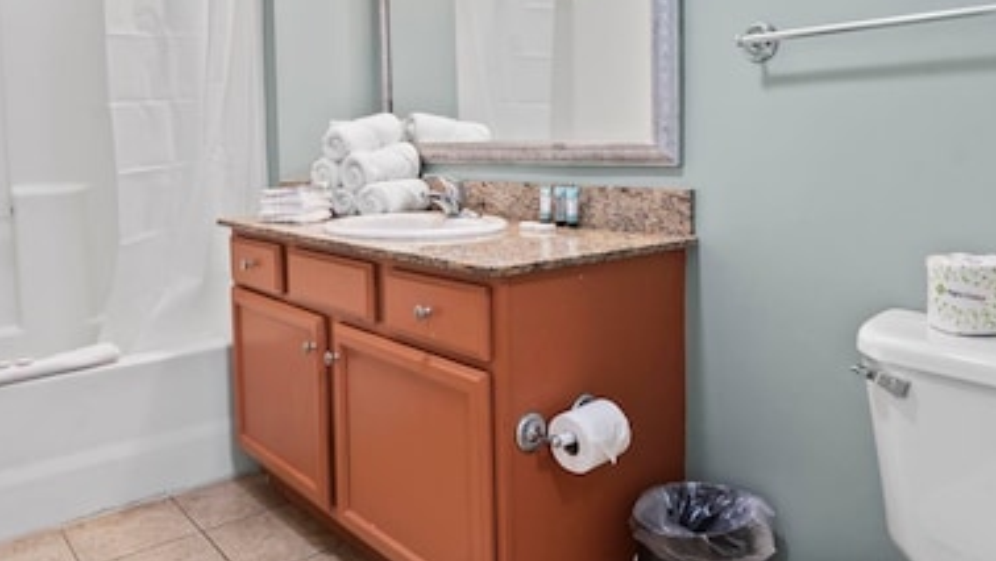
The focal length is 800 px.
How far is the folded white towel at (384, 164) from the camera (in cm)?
230.5
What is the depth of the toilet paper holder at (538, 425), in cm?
142.3
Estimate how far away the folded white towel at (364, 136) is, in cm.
237.9
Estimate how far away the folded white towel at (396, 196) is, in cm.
222.8
